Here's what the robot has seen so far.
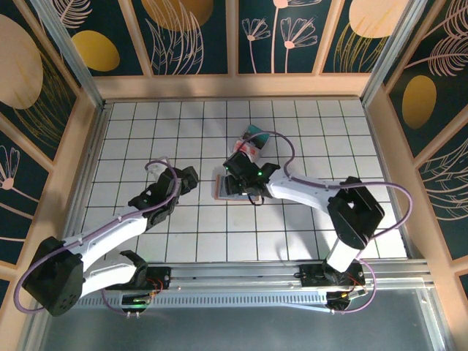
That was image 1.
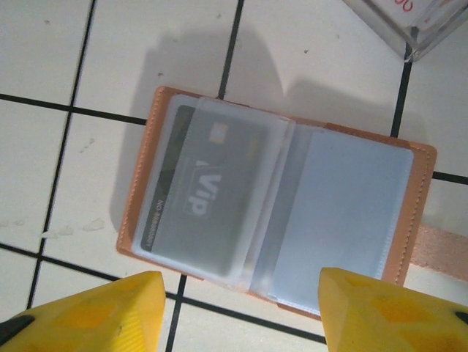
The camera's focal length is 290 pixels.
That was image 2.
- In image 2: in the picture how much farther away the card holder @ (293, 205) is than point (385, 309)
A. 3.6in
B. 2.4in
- A.
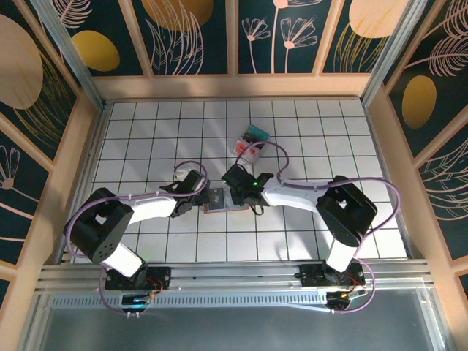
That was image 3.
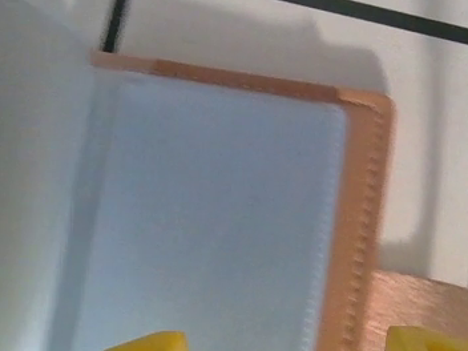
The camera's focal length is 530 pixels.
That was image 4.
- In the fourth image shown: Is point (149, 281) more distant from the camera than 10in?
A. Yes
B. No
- B.
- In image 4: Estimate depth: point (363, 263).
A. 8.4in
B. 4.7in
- B.
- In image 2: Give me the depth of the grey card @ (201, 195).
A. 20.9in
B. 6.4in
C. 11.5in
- B.
